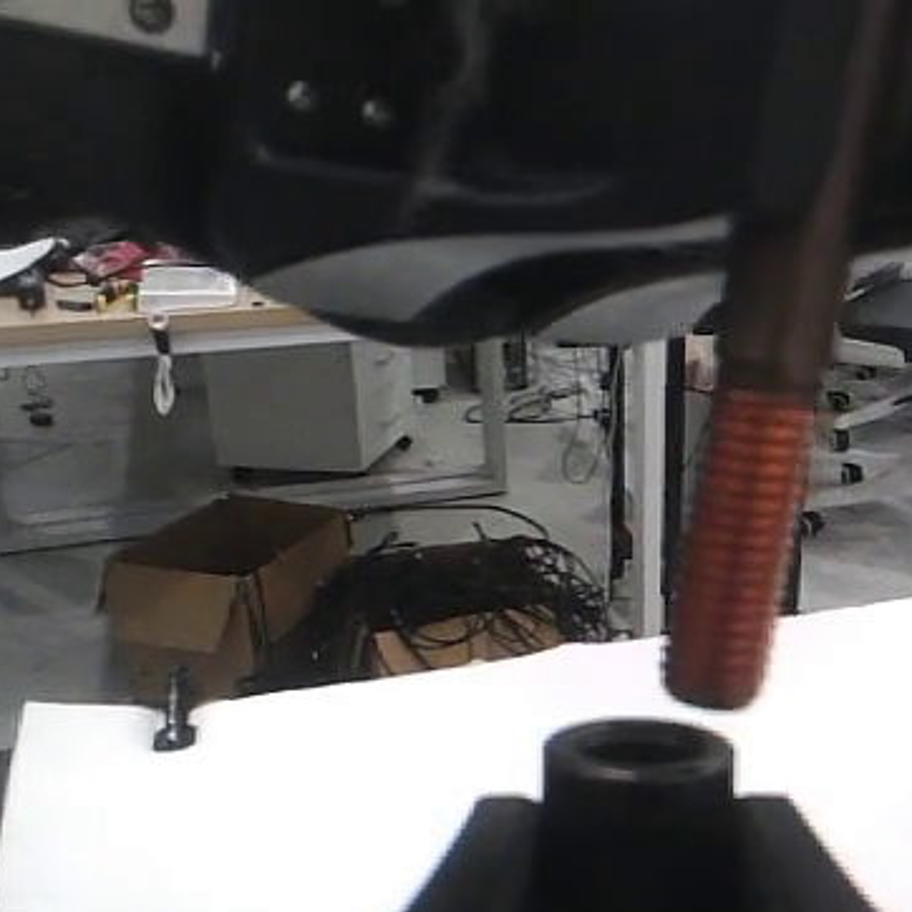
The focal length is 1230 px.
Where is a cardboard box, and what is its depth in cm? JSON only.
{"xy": [205, 593], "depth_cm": 196.0}
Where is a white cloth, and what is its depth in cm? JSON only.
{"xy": [182, 900], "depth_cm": 56.5}
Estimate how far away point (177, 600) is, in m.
1.980
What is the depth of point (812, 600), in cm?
247.9
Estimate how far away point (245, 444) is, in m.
3.016
